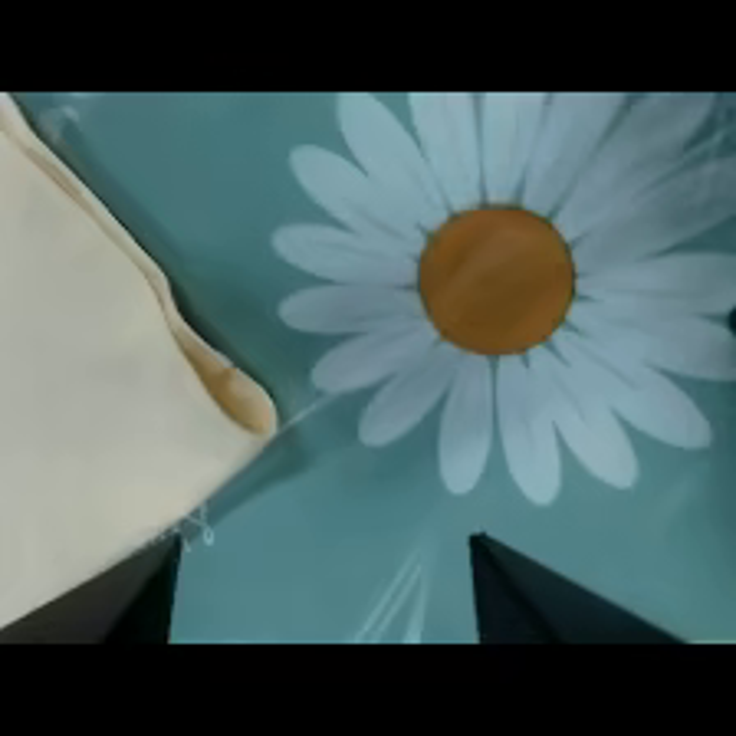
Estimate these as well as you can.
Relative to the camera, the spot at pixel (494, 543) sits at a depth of 0.19 m.
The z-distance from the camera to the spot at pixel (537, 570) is 0.17 m.
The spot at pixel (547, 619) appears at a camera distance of 0.15 m.
